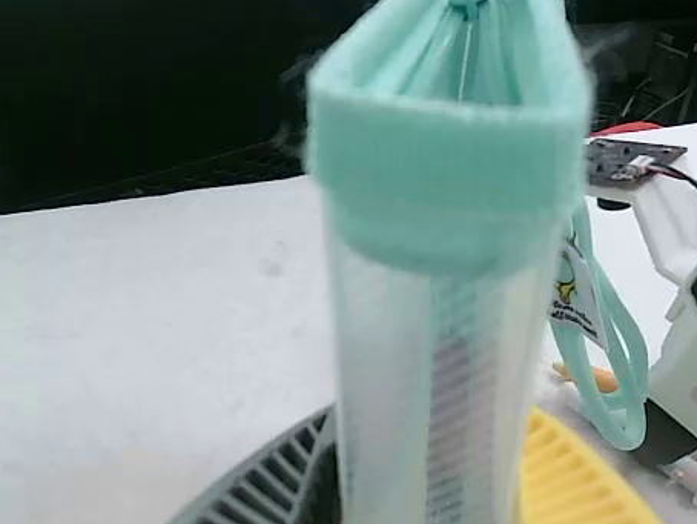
the depth at the point at x=43, y=116 in cm? Tell me briefly.
The distance from the camera to the point at x=43, y=116 is 60.0 centimeters.
the depth at the point at x=163, y=17 in cm? Tell me briefly.
The distance from the camera to the point at x=163, y=17 is 56.7 centimeters.
the depth at the point at x=0, y=358 in cm? Tell me briefly.
The distance from the camera to the point at x=0, y=358 is 33.9 centimeters.
the depth at the point at x=217, y=89 in cm? Tell me briefly.
The distance from the camera to the point at x=217, y=89 is 62.3 centimeters.
